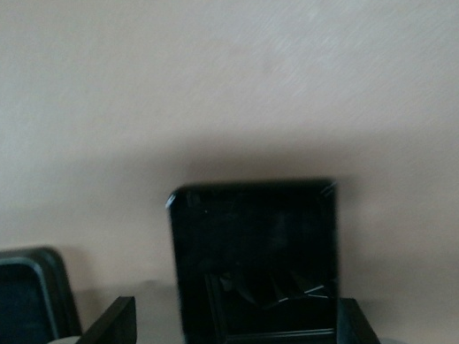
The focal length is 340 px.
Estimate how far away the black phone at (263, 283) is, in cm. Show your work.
Real size: about 6.9 cm
Edge pixels: (178, 288), (338, 280)
Apparent size = sqrt((338 - 178)^2 + (288 - 280)^2) = 160 px
Distance = focal length * real size / apparent size = 340 * 6.9 / 160 = 14.7 cm
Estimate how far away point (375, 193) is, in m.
0.148
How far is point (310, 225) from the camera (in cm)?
14.0
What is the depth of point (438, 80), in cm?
13.8
